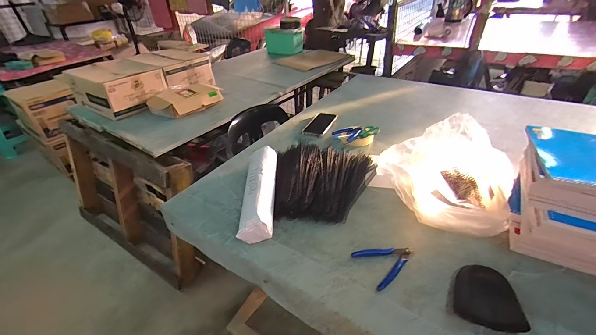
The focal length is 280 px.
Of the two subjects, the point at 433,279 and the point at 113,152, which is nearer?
the point at 433,279

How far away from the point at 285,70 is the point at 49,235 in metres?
2.003

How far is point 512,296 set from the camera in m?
0.462

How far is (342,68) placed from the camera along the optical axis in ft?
8.366

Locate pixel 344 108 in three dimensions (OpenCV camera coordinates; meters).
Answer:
(0.202, -0.256, 1.217)

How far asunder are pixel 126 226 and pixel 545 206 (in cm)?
187.0

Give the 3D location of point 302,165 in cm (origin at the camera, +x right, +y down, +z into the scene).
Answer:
(1.2, -0.5, 74.0)

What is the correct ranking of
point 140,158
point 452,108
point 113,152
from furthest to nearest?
point 113,152 → point 140,158 → point 452,108

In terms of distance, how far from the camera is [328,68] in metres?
2.113

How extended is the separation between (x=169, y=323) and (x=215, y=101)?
1120mm

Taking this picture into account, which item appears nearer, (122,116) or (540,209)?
(540,209)

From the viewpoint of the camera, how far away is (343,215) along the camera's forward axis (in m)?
0.642

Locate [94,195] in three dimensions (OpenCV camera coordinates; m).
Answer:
(-1.396, 0.191, 1.906)

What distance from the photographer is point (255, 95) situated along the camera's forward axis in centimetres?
163.6

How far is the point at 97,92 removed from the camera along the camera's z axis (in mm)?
1408

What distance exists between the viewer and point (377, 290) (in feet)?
1.670

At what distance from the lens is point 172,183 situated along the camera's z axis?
118.8 cm

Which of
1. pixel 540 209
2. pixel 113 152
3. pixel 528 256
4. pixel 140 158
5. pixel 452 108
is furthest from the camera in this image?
pixel 113 152

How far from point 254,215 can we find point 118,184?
1365 mm

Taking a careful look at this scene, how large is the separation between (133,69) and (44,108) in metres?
0.906

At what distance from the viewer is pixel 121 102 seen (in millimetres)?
1436

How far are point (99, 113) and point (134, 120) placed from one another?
0.236 m
